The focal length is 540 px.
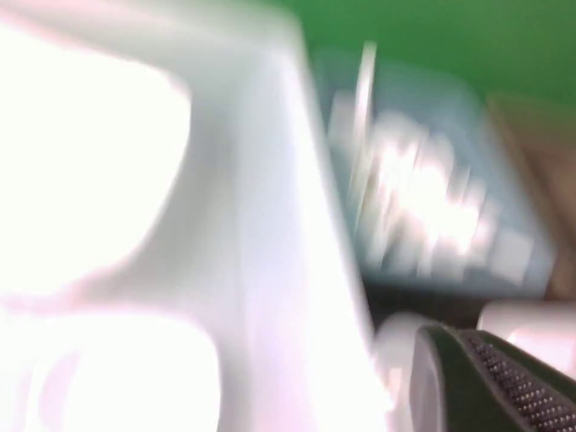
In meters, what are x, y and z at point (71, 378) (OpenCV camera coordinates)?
(-0.161, 0.121, 0.394)

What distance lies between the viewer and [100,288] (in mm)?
447

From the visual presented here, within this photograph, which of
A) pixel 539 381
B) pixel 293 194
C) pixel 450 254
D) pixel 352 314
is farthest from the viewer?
pixel 450 254

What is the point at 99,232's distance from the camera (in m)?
0.399

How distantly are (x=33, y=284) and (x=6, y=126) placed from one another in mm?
152

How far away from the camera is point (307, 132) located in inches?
18.47

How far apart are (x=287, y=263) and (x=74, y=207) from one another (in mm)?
172

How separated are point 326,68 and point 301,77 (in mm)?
130

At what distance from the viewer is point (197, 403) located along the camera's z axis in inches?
15.73

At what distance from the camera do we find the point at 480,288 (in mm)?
559

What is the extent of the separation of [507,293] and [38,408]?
45.4 centimetres

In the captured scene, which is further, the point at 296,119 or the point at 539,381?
the point at 296,119

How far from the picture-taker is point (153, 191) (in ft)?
1.459

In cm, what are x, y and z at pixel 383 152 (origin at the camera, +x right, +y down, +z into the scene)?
(10.3, -6.9, 59.2)

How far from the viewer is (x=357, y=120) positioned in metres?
0.650

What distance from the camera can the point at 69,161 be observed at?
441 millimetres

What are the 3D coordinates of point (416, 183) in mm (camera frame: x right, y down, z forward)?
(134, -34, 580)

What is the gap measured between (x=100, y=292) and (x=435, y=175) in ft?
1.224

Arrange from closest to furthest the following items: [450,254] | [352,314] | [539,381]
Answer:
[539,381] < [352,314] < [450,254]

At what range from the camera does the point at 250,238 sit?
51.6cm

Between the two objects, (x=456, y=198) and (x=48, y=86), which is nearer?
(x=48, y=86)

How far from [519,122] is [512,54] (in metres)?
0.128

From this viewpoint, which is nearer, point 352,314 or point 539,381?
point 539,381
